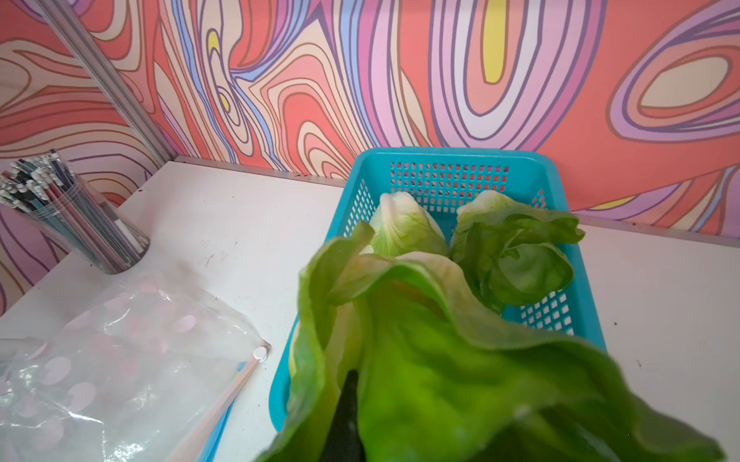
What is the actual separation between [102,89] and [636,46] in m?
0.902

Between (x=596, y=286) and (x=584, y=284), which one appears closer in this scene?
(x=584, y=284)

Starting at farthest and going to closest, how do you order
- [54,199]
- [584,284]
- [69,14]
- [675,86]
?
[69,14]
[54,199]
[675,86]
[584,284]

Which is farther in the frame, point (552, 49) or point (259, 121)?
point (259, 121)

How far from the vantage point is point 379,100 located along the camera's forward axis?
44.2 cm

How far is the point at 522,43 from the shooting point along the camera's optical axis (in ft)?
1.087

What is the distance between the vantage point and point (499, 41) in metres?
0.337

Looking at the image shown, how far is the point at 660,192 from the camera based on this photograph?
39.3 centimetres

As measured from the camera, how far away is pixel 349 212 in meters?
0.371

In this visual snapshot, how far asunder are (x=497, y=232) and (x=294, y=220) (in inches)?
14.03

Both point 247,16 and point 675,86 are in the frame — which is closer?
point 675,86

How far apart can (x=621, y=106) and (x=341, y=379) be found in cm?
44.2

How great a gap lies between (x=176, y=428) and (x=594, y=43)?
629mm

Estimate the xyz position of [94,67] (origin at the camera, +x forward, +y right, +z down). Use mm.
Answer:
(550, -560, -311)

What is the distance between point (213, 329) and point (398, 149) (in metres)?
0.361

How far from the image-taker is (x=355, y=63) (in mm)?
413

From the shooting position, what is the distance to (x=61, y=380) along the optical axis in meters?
0.282

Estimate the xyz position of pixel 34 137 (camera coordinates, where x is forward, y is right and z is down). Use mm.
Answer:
(497, -618, -161)

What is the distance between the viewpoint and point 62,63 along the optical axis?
518mm

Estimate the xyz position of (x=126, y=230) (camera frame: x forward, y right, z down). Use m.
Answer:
(0.473, -0.420, -0.001)

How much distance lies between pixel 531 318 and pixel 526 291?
59mm

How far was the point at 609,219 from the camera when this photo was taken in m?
0.442

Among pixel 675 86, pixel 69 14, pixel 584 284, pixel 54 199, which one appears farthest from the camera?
pixel 69 14
